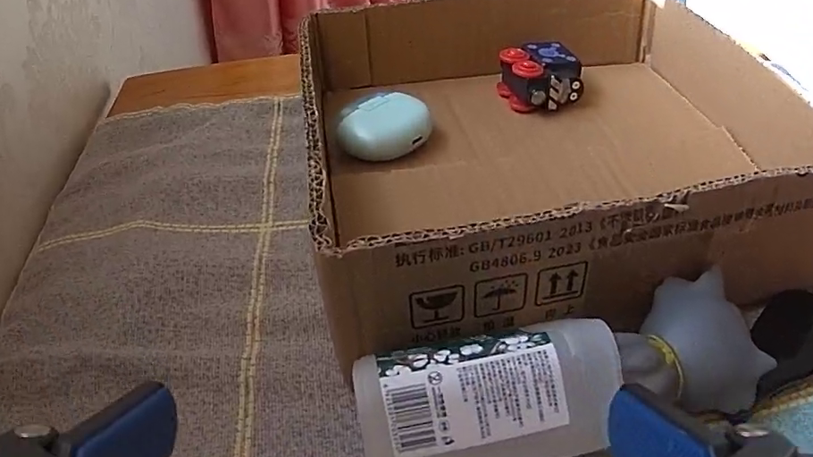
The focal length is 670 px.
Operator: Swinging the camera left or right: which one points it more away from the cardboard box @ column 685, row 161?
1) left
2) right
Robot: 1) left
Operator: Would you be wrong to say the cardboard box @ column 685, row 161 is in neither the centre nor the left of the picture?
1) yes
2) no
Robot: 2) no
